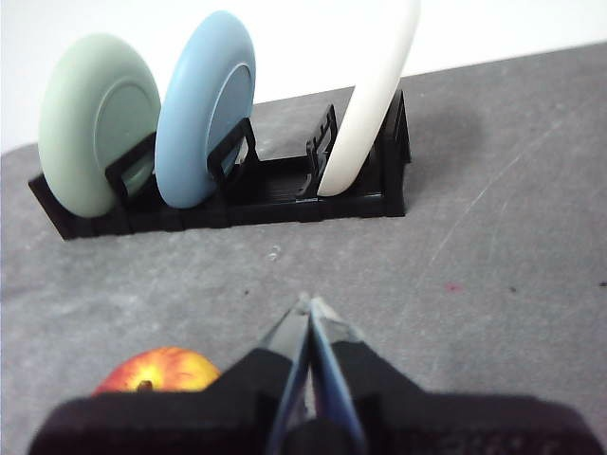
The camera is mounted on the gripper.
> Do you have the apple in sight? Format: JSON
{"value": true}
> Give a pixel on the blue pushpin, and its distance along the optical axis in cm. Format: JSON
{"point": null, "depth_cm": null}
